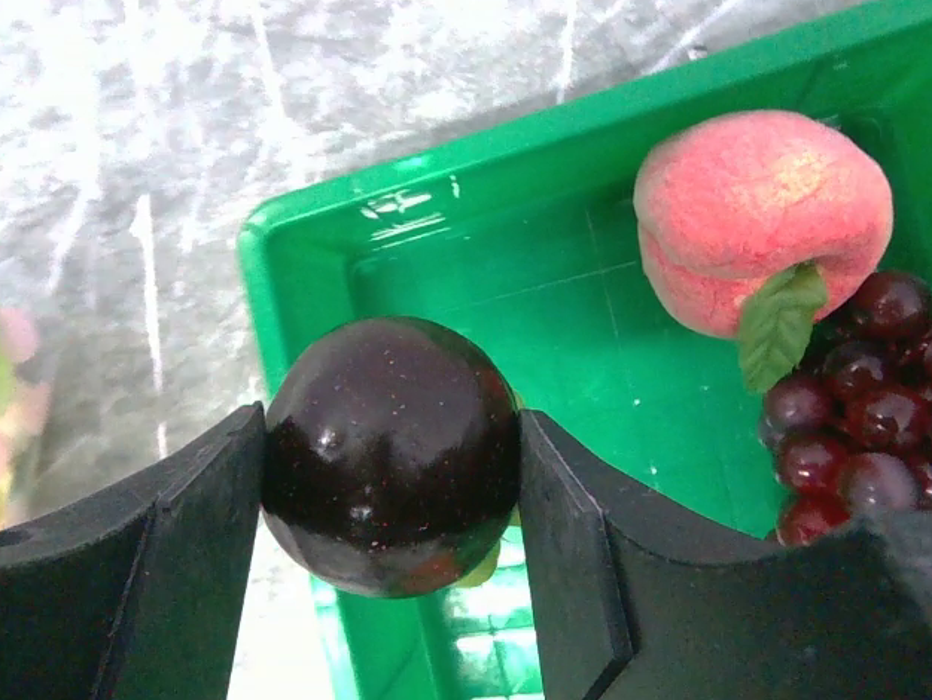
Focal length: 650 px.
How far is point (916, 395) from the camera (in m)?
0.182
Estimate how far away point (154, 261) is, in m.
0.321
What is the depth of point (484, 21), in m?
0.271
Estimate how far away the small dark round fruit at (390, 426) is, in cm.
13.5
